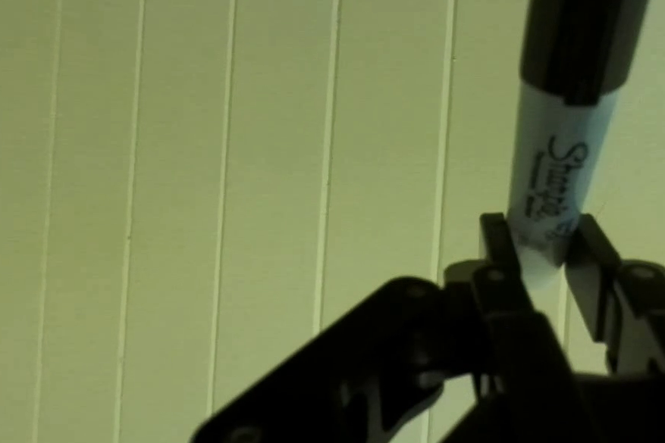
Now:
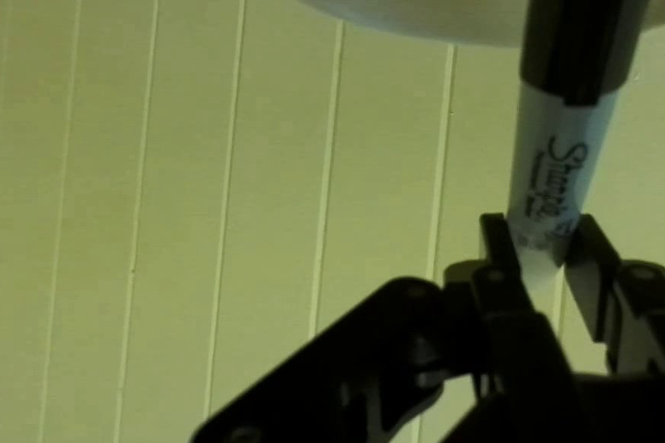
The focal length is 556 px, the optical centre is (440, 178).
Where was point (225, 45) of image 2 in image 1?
[219, 3]
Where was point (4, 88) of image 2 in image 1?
out of view
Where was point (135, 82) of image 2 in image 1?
[125, 46]
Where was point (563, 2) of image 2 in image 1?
on the gripper
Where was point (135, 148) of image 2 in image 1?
[128, 114]
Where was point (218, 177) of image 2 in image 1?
[217, 138]
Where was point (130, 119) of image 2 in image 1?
[122, 84]
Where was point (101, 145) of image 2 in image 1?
[93, 114]
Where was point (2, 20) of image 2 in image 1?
out of view
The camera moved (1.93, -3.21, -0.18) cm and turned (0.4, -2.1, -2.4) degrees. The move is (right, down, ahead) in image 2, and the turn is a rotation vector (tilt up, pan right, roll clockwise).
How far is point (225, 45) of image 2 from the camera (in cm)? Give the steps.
Match in image 1: (219, 3)
Lens distortion: small
Corrected for the turn = (219, 3) rotated by (-0.4, 2.1, 2.4) degrees = (250, 1)
Disparity in y = 1 - 45 = -44 px
Pixels from centre = 1 - 178 = -177 px
Depth = (focal length × move down - pixels from centre × move ahead) / disparity = (556 × (-3.21) - (-177) × (-0.18)) / (-44) = (-1784.76 - 31.86) / (-44) = -1816.62 / (-44) = 41.3 cm
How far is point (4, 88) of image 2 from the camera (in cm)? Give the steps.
Match in image 1: out of view, so can't triangulate
Depth by eye ≈ 49.0 cm
